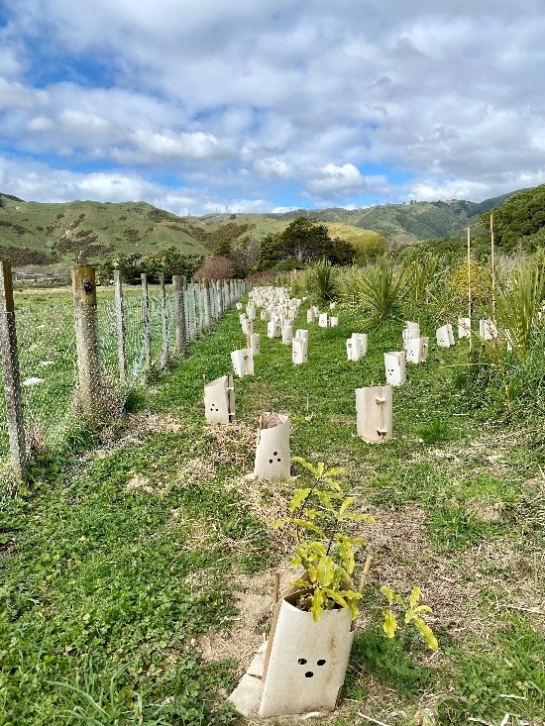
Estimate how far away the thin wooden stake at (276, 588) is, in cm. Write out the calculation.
Opposite edges: (276, 572), (275, 607)
True size ≈ 13.4 cm
Size in pixels = sqrt((276 - 275)^2 + (607 - 572)^2) = 35 px
Focal length ≈ 540 px
Distance from the camera = focal length * true size / size in pixels = 540 * 13.4 / 35 = 206.7 cm
